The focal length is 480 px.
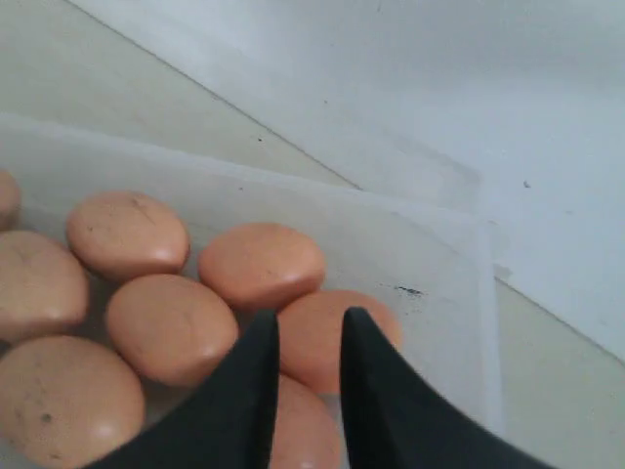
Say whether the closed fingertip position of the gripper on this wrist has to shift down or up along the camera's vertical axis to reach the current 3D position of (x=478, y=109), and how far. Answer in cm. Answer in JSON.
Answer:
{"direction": "up", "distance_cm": 8.1}

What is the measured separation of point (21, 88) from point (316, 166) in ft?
0.675

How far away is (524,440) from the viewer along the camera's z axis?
0.222 meters

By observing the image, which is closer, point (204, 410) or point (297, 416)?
point (204, 410)

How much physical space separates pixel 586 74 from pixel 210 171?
16.5 centimetres

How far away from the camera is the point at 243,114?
339mm

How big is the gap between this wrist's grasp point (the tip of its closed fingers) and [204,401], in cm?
4.6

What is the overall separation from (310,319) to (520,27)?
0.146 m

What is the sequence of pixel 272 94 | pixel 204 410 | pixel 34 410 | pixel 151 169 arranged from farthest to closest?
pixel 272 94
pixel 151 169
pixel 34 410
pixel 204 410

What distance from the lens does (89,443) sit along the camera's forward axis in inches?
6.35

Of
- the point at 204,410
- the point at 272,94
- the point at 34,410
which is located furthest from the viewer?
the point at 272,94

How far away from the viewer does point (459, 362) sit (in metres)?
0.241

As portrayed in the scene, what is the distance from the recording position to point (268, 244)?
0.217 meters

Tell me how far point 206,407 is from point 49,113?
300mm

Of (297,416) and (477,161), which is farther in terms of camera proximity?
(477,161)

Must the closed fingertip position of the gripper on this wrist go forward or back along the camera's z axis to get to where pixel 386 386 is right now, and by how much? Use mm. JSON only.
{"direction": "back", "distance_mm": 37}

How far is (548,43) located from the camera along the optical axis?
192 mm

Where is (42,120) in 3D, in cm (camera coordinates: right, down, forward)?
(-17.1, -6.0, 31.1)

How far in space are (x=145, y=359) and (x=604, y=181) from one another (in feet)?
0.663

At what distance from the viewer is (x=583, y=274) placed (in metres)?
0.242

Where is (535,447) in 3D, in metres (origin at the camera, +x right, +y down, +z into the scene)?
(0.102, 0.106, 0.220)

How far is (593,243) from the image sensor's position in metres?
0.230

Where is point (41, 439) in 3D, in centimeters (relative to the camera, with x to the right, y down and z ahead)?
(-8.7, 7.2, 15.7)

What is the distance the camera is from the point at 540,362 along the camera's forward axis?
0.248 metres

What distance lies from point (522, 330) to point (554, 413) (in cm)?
4.3

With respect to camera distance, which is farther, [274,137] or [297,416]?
[274,137]

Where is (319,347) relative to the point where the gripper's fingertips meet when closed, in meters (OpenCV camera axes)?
(0.004, 0.020, 0.070)
